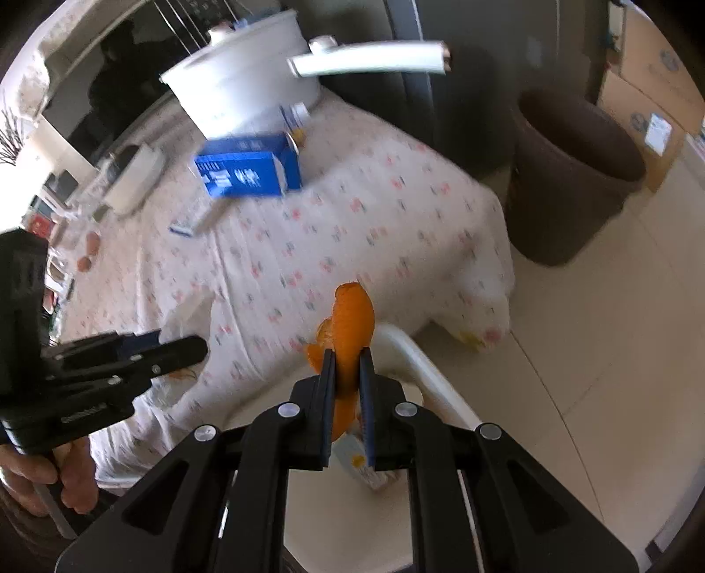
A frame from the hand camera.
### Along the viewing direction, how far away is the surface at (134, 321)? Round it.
Around 0.28m.

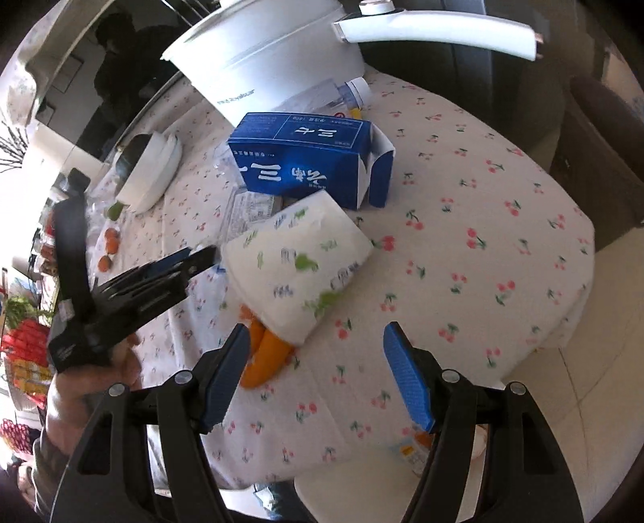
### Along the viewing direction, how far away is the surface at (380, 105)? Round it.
Around 0.23m.

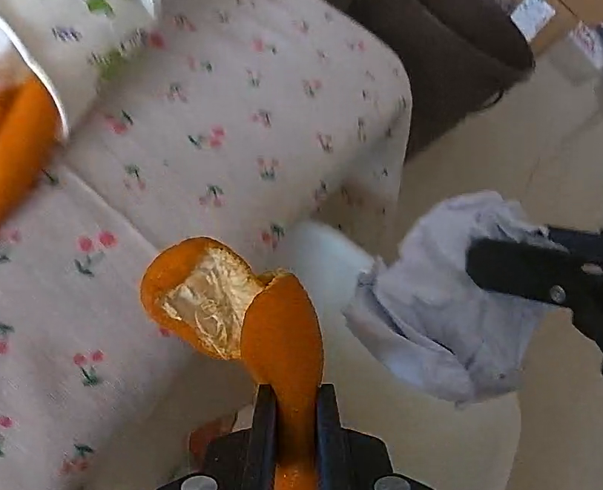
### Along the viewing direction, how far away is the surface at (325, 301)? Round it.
Around 0.31m.

